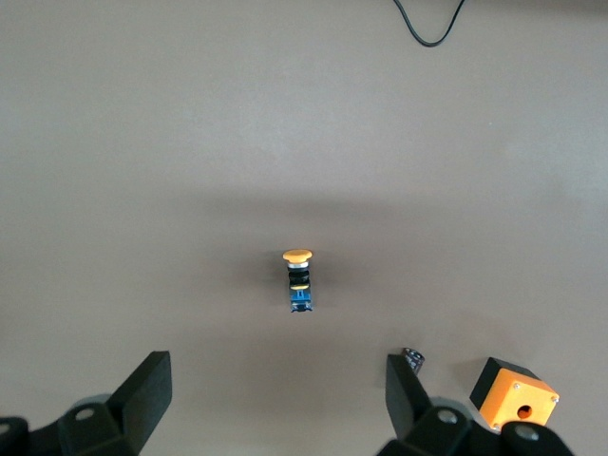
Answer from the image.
Relative to the point at (403, 387), how far back does the point at (500, 143) sit, in metres? No need to be exact.

Roughly 0.37 metres.

Give the depth of the point at (325, 94) relative to the camera. (in metres) No need to be exact.

Roughly 0.47 metres.

Distance of the point at (397, 380) from the lens, in metres? No need to be exact.

Roughly 0.13 metres.

Please tell me the depth of the point at (506, 322) as seen from the camera. (in metres) No need to be exact.

Roughly 0.54 metres.

In this photo, does the point at (497, 377) lie less than 0.9 metres from the point the shot was taken from? True or false?

True.

How far does the camera sit from the point at (463, 382), in metres? No need to be exact.

Roughly 0.56 metres.

Work out how far the point at (325, 94) is from the point at (497, 377). (in metres) No need to be exact.

Roughly 0.46 metres.

